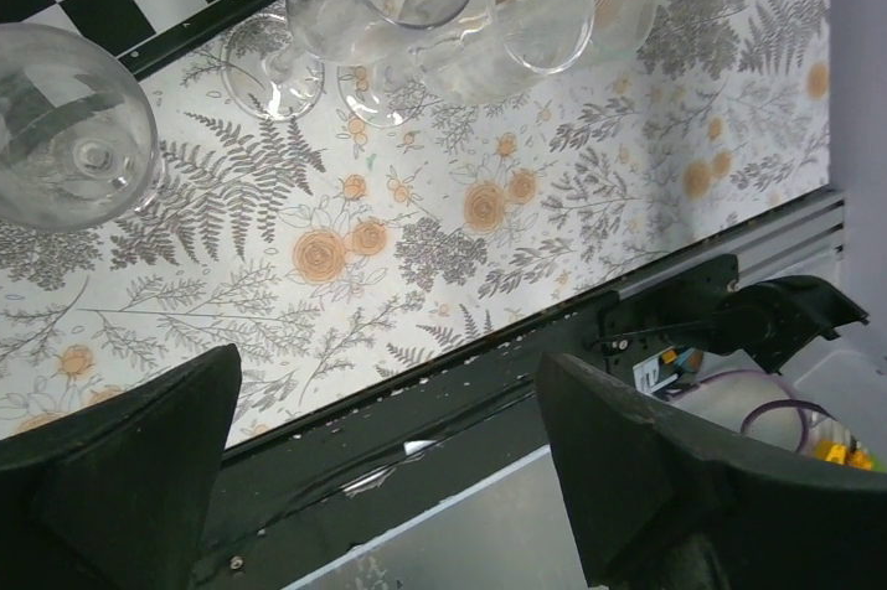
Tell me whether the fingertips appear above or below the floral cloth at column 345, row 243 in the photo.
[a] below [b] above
[a] below
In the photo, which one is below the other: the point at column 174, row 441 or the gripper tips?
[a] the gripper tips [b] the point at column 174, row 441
[b] the point at column 174, row 441
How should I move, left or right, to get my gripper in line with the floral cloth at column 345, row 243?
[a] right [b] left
[b] left
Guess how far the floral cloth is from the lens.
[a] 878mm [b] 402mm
[b] 402mm
